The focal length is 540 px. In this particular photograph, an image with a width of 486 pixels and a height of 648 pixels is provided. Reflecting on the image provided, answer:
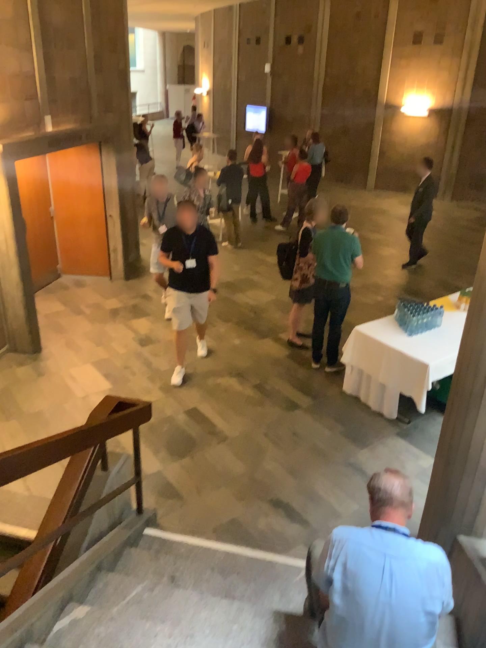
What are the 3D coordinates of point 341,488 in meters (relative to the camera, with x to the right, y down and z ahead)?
(0.79, 1.35, 4.25)

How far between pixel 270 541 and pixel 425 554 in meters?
1.81

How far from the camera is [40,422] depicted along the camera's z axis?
4602mm

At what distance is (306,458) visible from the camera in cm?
459

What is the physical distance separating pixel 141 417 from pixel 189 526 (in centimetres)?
100

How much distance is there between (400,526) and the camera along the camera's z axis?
2.24 metres

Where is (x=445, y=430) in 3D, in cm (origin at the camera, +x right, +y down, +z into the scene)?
(116, 65, 308)

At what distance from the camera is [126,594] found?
2.83 meters

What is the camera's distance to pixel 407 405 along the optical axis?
4.98 meters

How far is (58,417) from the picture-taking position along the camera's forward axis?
469 centimetres

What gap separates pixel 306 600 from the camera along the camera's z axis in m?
2.24

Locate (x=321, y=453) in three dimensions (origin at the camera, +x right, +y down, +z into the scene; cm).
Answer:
(69, 118, 467)

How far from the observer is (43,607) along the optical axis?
2.47 meters

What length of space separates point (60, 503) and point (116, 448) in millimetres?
1028

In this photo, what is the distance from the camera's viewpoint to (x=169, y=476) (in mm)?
4336

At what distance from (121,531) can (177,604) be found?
2.36ft
